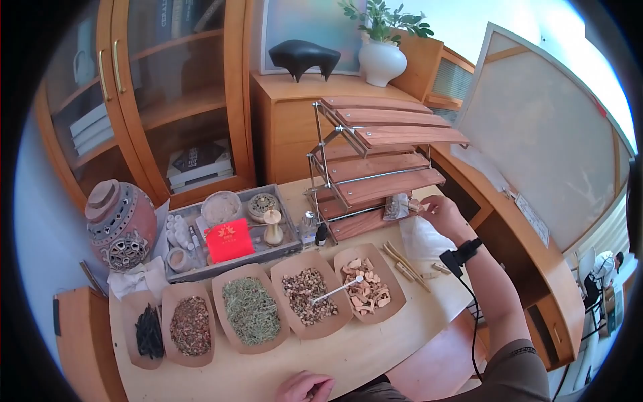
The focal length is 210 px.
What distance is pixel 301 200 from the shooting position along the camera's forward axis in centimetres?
54.5

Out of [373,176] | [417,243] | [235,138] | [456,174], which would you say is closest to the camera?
[373,176]

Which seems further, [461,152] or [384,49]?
[461,152]

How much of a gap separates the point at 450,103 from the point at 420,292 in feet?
3.354

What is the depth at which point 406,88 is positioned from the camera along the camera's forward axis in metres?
0.820

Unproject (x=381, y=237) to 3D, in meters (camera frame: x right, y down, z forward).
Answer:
(0.132, 0.077, 0.500)

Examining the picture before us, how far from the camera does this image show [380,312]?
1.227 feet

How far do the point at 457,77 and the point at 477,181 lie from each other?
25.99 inches

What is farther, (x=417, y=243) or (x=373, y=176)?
(x=417, y=243)

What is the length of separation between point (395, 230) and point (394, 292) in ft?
0.576

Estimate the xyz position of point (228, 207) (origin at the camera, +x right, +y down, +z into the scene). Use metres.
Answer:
(-0.232, 0.000, 0.439)

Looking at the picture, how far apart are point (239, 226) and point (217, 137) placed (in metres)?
0.556

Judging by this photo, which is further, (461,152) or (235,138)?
(461,152)

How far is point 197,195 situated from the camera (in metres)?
0.650

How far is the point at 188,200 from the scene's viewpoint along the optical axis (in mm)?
632

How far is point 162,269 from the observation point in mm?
319

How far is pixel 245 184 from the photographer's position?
724mm

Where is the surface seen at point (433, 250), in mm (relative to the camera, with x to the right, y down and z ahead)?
(272, 114, 482)

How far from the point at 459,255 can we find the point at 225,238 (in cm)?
49.8

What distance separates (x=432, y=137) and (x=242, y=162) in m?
0.592

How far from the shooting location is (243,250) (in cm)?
39.8

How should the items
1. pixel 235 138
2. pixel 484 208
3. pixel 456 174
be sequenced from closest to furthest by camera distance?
1. pixel 235 138
2. pixel 484 208
3. pixel 456 174

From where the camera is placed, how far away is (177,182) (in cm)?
61.7
